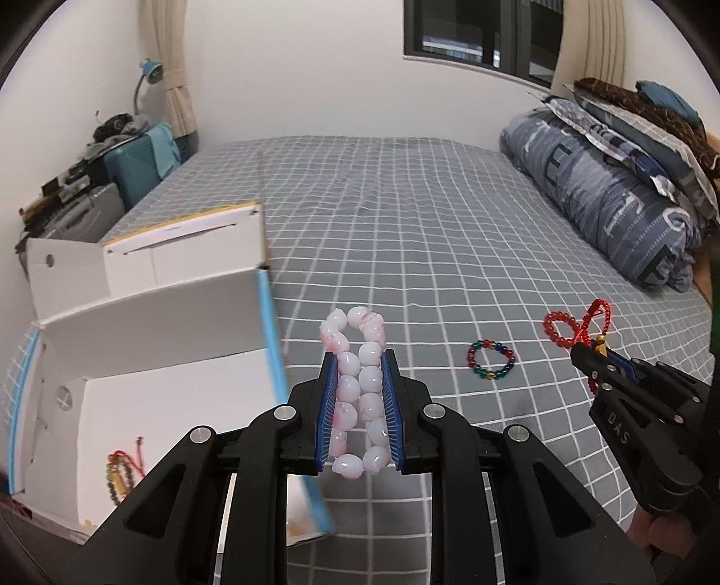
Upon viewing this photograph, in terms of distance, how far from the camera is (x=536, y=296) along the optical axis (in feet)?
1.322

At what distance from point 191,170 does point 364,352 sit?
44.94 inches

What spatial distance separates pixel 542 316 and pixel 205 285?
45.9cm

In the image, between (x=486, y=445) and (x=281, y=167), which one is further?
(x=281, y=167)

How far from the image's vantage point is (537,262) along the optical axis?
48.8 cm

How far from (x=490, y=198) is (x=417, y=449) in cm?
84.5

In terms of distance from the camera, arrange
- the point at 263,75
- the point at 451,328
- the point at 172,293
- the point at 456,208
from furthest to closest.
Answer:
the point at 263,75 → the point at 456,208 → the point at 451,328 → the point at 172,293

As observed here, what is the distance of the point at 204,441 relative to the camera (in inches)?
2.39

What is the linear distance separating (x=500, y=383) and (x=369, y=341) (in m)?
0.242

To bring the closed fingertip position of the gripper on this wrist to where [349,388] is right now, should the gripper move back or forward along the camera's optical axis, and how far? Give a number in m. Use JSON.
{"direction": "back", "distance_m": 0.021}

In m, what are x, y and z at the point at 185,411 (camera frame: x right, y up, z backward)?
(-0.194, -0.132, -0.246)

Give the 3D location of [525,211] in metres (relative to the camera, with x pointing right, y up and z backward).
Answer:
(0.505, 0.251, -0.693)

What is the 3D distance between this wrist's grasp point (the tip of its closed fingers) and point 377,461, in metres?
0.048

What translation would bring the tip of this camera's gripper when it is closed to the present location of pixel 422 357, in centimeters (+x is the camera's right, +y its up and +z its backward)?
(7.7, -4.0, -18.4)

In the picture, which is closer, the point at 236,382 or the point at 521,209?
the point at 236,382

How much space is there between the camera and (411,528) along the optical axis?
171 millimetres

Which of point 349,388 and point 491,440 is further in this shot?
point 349,388

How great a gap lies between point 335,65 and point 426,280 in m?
1.009

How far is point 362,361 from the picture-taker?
11.9cm

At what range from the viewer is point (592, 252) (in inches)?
21.60

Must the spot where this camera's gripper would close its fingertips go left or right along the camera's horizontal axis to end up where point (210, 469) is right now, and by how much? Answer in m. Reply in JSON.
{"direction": "left", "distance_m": 0.038}

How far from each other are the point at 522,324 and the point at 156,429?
19.70 inches

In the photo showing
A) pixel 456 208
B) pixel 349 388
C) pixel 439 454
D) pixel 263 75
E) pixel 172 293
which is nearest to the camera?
pixel 439 454

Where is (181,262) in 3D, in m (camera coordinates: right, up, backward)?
(-0.312, 0.057, -0.416)

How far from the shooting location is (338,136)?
102.9 cm

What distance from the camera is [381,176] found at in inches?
31.95

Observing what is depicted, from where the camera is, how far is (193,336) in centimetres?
26.9
